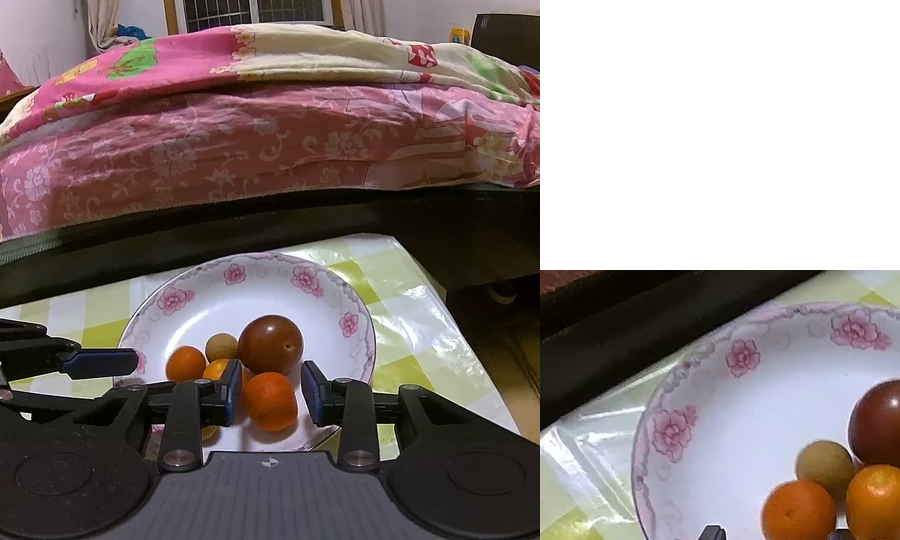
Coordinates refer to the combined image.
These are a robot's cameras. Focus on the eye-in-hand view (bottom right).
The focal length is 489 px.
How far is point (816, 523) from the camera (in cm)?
18.5
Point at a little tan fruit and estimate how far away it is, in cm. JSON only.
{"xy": [824, 464], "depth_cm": 20.3}
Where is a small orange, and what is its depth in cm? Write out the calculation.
Pixel: (797, 517)
Edges: (761, 520), (836, 520)
Size in pixels = 836 - 761 = 75 px
Physical size ≈ 2.9 cm
Depth = focal length × physical size / size in pixels = 489 × 2.9 / 75 = 18.9 cm
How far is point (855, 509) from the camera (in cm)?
18.4
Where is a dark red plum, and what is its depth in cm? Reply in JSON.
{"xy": [894, 423], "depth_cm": 19.8}
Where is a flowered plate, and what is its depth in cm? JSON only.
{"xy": [706, 389], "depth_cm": 24.1}
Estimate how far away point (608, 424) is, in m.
0.249
